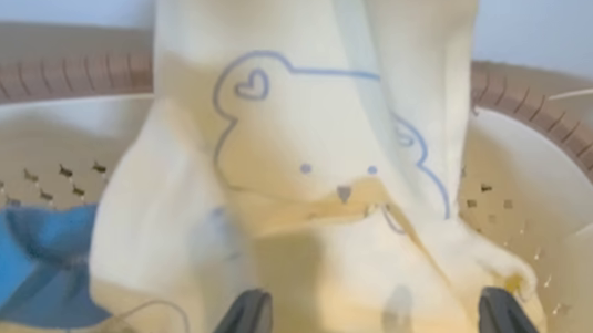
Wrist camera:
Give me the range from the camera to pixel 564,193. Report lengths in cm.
Approx. 18.3 cm.
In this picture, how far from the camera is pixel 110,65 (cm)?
Approx. 20.2 cm.
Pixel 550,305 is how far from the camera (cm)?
Approx. 18.8 cm.
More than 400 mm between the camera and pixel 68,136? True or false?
False.
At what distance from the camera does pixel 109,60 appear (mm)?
Approx. 202 mm.
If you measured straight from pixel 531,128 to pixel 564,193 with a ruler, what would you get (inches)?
Approx. 1.0 in.
